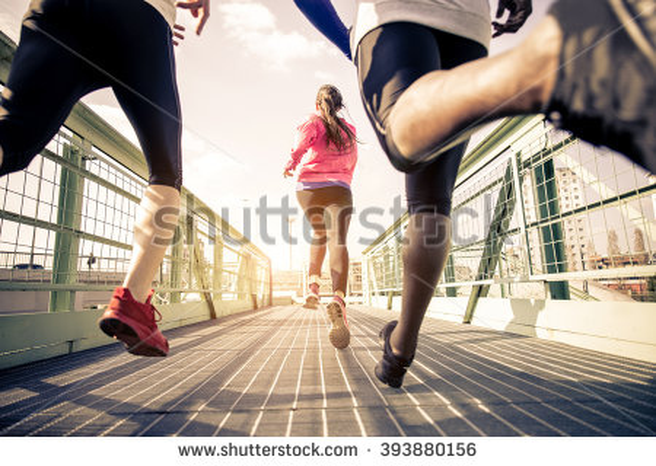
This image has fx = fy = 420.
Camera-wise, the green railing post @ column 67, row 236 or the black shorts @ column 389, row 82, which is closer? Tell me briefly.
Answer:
The black shorts is in front.
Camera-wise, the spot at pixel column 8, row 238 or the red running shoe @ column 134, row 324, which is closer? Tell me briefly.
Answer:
The red running shoe @ column 134, row 324 is in front.
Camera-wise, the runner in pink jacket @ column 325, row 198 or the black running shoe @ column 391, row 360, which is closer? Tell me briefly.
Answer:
The black running shoe is in front.
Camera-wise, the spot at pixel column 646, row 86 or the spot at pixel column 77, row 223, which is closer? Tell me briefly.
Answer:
The spot at pixel column 646, row 86 is in front.
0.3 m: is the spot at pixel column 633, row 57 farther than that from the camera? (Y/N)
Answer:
Y
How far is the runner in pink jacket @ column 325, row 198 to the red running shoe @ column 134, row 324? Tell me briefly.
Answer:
Looks like 1.59 m.
